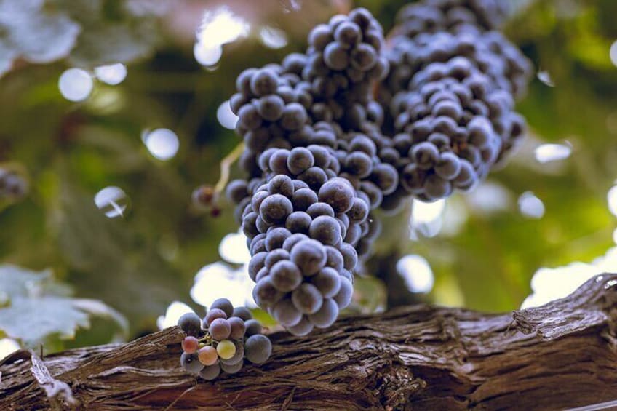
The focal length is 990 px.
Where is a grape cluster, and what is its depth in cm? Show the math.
Pixel: (303, 246)
Edge pixels: (300, 334), (308, 150)
Size in the image = √((308 - 300)² + (334 - 150)²) = 184 px
Actual size ≈ 6.3 cm
Depth = focal length × actual size / size in the image = 990 × 6.3 / 184 = 33.9 cm
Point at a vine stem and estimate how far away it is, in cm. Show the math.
Pixel: (228, 166)
Edge pixels: (215, 192), (240, 142)
Size in the image = √((240 - 215)² + (192 - 142)²) = 56 px
Actual size ≈ 2.6 cm
Depth = focal length × actual size / size in the image = 990 × 2.6 / 56 = 46.0 cm
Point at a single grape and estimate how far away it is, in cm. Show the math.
Pixel: (308, 256)
Edge pixels: (290, 237), (320, 269)
Size in the image = √((320 - 290)² + (269 - 237)²) = 44 px
Actual size ≈ 1.4 cm
Depth = focal length × actual size / size in the image = 990 × 1.4 / 44 = 31.5 cm
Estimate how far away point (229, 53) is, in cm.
57.4
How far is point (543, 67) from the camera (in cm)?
62.3
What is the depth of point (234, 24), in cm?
56.2
